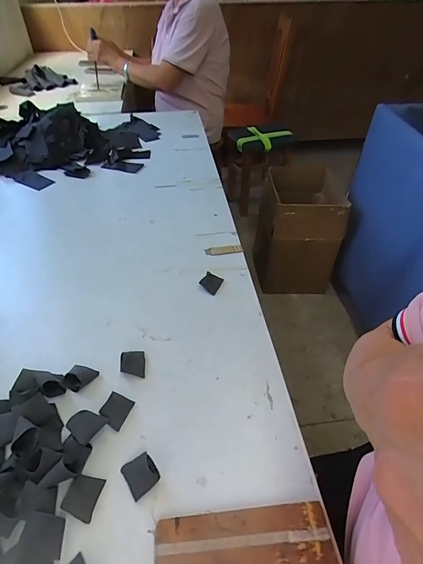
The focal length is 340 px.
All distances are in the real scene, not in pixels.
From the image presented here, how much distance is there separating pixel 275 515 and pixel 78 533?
0.687 ft

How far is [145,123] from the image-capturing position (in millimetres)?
1233

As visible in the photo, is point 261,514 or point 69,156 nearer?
point 261,514

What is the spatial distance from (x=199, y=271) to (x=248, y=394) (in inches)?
10.20

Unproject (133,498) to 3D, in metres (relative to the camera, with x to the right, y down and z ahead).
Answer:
(-0.087, 0.242, 0.383)

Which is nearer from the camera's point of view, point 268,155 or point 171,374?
point 171,374

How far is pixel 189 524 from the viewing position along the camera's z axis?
362mm

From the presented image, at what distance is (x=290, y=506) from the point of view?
1.238 feet

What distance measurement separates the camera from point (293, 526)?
0.36 meters

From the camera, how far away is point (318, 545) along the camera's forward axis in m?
0.35

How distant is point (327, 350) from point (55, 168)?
1.28 metres

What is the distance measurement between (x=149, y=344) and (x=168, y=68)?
1.13 m

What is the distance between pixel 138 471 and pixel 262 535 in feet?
0.49

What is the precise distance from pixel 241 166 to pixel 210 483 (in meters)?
2.12

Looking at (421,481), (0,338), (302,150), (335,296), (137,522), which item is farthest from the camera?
(302,150)

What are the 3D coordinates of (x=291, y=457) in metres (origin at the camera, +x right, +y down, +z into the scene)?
(0.099, 0.217, 0.423)

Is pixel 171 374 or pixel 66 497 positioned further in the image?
pixel 171 374

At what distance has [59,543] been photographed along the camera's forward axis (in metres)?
0.35

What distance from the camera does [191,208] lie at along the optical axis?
0.84 m

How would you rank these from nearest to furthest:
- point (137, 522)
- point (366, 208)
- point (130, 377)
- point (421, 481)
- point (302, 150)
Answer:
point (421, 481)
point (137, 522)
point (130, 377)
point (366, 208)
point (302, 150)

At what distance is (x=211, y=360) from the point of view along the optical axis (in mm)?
530

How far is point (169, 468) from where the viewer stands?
0.41 m

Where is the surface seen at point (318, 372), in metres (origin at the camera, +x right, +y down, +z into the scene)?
(0.446, 0.376, 1.429)
